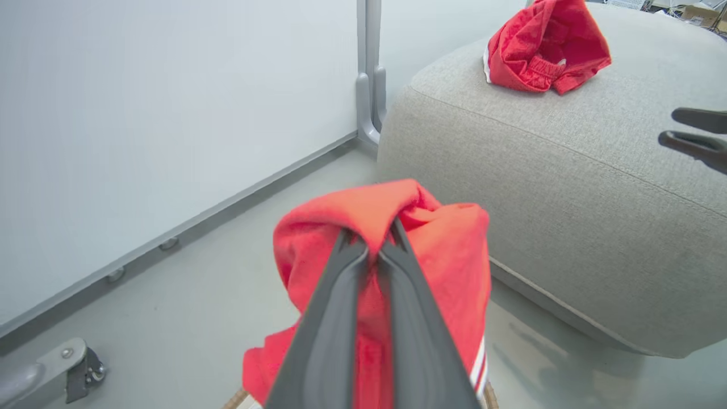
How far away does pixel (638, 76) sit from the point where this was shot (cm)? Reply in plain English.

Measured from the camera, pixel (638, 76) is 39.9 cm away.

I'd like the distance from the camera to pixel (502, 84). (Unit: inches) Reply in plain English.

Looking through the camera, pixel (502, 84) is about 15.4 in away.

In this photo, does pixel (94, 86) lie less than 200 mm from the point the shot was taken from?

No

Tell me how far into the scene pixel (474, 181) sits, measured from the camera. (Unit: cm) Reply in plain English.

From the lens, pixel (474, 181) is about 40.3 cm away.

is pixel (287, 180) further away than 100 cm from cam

No

